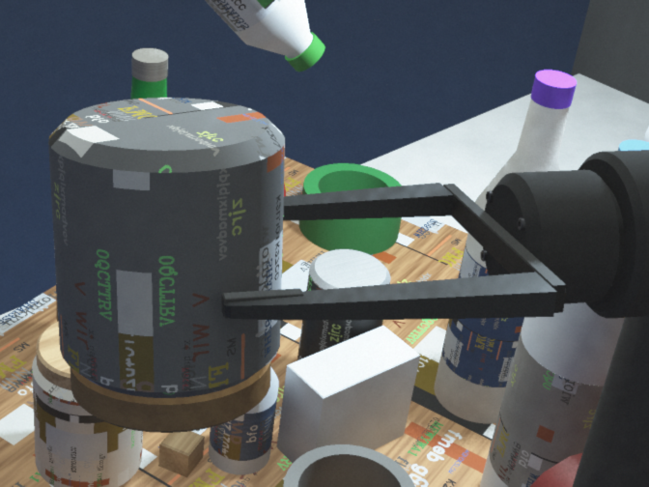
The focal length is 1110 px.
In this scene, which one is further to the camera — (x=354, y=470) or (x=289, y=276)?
(x=289, y=276)

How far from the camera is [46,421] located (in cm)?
78.3

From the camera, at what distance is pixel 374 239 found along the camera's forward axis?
1.125m

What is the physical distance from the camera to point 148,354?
15.57 inches

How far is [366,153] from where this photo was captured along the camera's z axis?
9.793 ft

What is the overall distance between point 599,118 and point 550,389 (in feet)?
2.609

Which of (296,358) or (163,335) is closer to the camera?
(163,335)

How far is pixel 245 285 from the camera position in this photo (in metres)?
0.400

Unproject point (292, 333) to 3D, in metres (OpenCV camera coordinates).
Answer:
(-0.030, 0.082, 1.010)

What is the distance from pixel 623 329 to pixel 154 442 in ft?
1.346

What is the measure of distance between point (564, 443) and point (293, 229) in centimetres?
45.8

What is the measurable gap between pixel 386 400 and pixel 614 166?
17.63 inches

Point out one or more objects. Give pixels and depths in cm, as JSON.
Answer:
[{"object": "cube", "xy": [182, 452], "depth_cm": 83.2}, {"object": "jar", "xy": [166, 258], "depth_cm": 38.2}, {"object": "box", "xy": [348, 394], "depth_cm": 82.9}]

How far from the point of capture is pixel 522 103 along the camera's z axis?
4.889 feet

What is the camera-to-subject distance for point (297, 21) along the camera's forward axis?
0.838 metres

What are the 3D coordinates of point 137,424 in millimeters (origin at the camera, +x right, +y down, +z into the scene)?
(-69, 67, 411)

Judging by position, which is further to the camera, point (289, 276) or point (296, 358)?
point (289, 276)

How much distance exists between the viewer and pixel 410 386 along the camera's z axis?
881 millimetres
